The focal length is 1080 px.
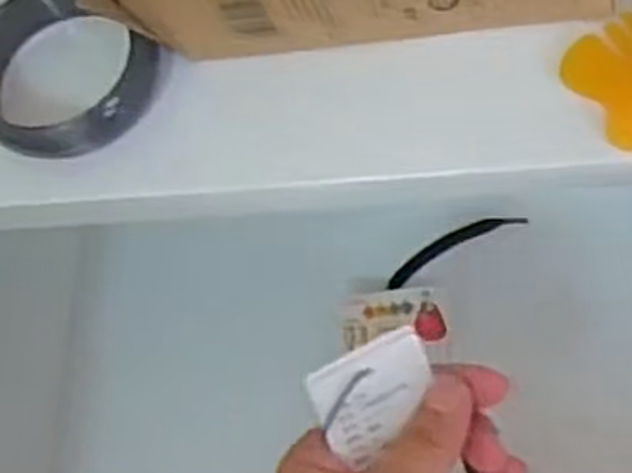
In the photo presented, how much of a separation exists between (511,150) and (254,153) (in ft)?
0.429

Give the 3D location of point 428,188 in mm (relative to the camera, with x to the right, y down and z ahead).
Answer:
(58, -25, 557)

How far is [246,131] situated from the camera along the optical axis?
512 millimetres

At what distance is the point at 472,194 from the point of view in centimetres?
55.5

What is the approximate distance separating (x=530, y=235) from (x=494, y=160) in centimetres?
4.3

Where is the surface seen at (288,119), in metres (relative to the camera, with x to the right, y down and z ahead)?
(-0.012, -0.055, 0.519)

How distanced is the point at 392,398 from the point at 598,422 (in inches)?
7.88

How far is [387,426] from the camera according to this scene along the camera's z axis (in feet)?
1.274

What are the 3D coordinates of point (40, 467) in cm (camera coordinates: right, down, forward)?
(-12.3, 10.5, 55.2)

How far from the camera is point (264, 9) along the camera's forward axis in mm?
389

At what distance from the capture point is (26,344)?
1.807ft

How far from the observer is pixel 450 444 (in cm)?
38.0

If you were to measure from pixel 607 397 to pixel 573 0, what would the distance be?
0.804 ft

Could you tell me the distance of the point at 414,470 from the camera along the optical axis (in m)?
0.367

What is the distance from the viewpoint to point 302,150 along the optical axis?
20.81 inches

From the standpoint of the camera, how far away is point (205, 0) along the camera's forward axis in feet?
1.253
